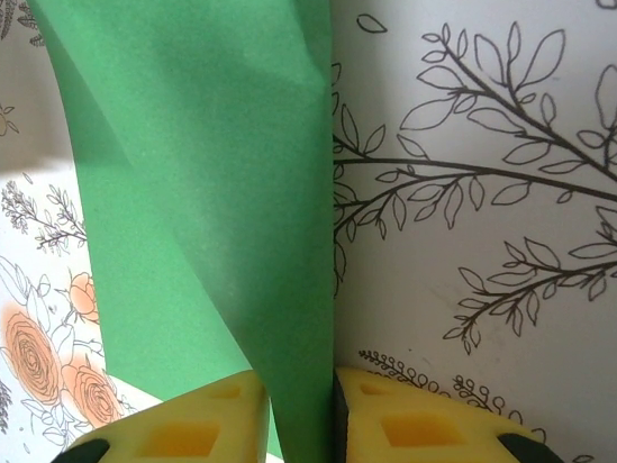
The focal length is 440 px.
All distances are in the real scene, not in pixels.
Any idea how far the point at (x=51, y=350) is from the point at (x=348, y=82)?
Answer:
14.9 centimetres
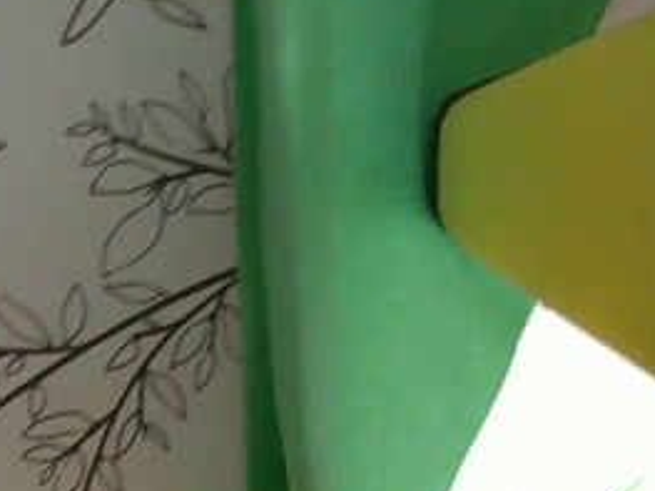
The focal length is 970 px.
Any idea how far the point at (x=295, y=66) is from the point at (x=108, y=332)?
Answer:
3.3 centimetres
